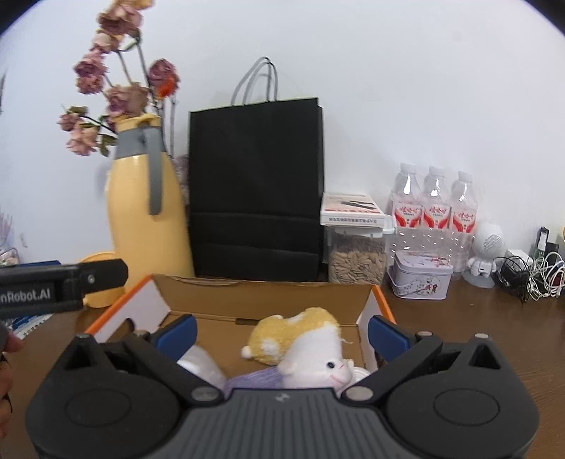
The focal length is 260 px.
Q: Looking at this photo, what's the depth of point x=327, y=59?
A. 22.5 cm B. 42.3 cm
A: B
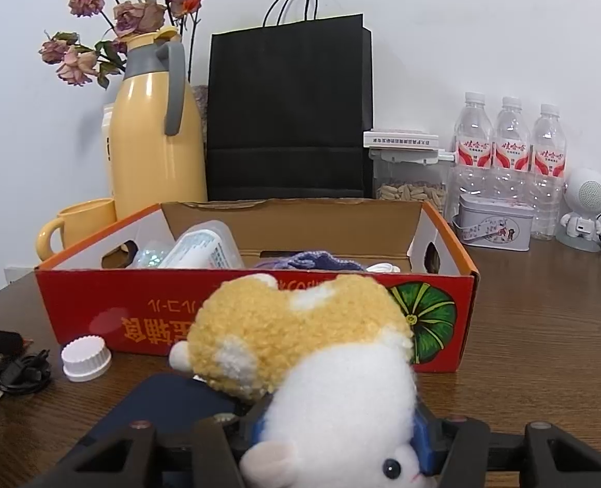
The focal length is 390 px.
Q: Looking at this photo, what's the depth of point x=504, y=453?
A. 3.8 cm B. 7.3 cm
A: B
